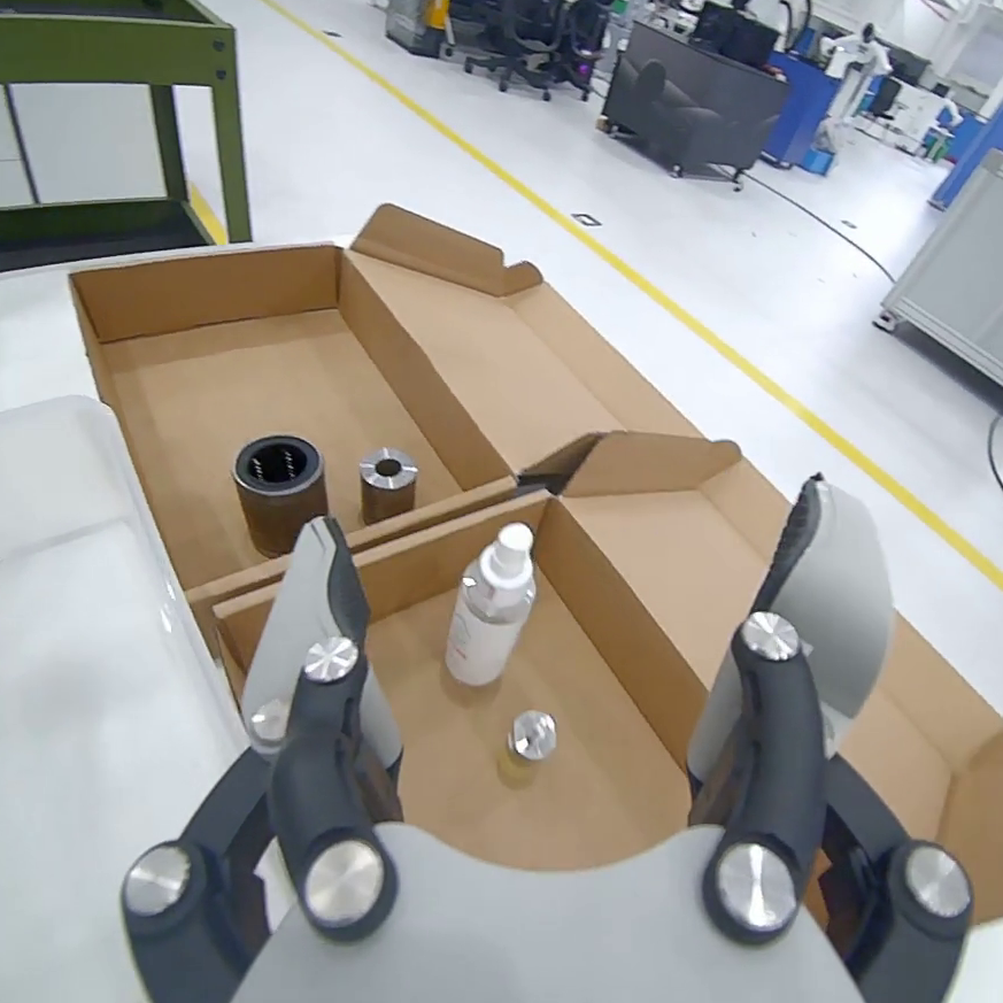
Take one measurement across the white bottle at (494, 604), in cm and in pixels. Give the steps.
Physical size: about 3.9 cm
Opposite edges: (459, 595), (530, 614)
Size in the image = sqrt((530 - 459)^2 + (614 - 595)^2) = 73 px
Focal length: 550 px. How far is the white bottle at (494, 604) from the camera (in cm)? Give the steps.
Depth = focal length * physical size / size in the image = 550 * 3.9 / 73 = 29.4 cm
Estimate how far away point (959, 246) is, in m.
2.31
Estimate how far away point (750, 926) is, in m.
0.05
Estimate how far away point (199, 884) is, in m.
0.07
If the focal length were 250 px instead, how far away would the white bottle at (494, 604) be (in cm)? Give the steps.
Depth = focal length * physical size / size in the image = 250 * 3.9 / 73 = 13.4 cm
